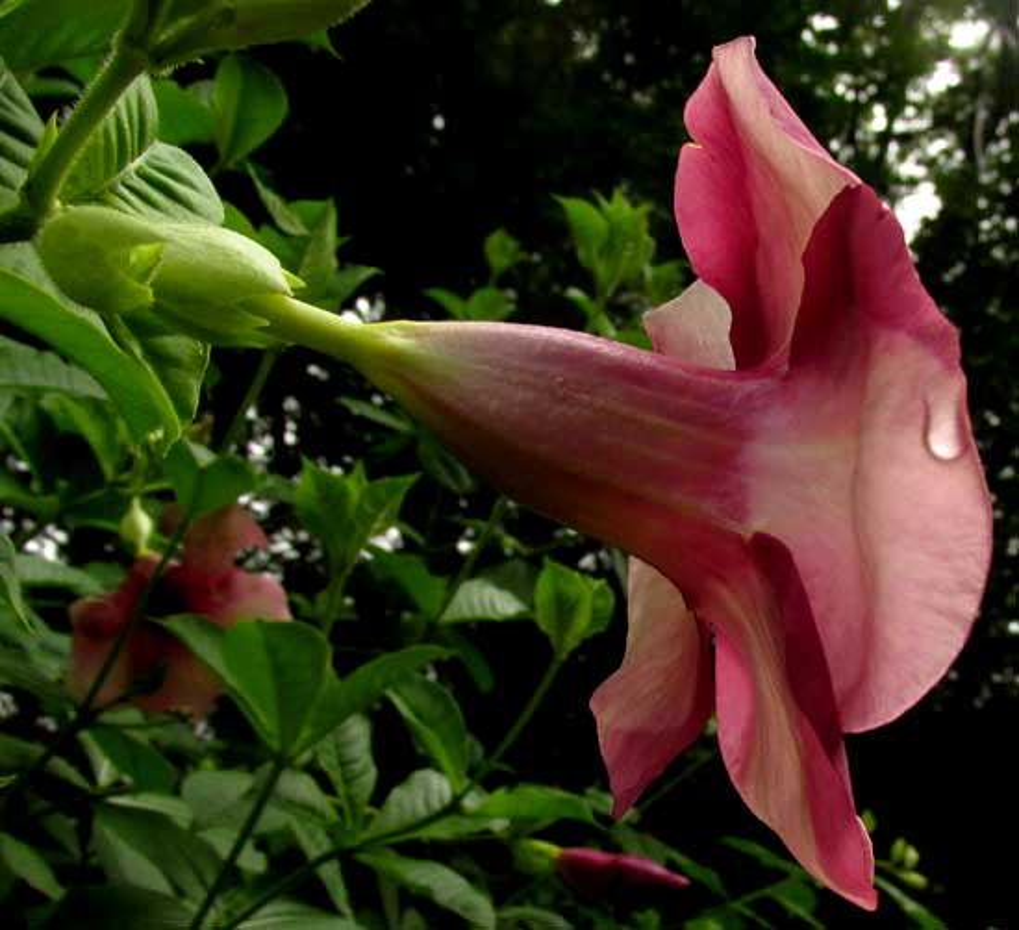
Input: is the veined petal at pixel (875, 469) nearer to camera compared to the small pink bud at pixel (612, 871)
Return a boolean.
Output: True
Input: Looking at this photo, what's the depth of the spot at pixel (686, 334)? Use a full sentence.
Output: The range from the camera to the spot at pixel (686, 334) is 18.4 cm.
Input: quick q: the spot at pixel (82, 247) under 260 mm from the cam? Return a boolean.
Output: True
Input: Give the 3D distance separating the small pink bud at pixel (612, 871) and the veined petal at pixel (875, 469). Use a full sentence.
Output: Going straight from the small pink bud at pixel (612, 871) to the veined petal at pixel (875, 469) covers 22.0 cm.
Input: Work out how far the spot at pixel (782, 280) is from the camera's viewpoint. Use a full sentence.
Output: The spot at pixel (782, 280) lies at roughly 16.6 cm from the camera.
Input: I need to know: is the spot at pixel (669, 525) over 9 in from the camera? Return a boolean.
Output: False
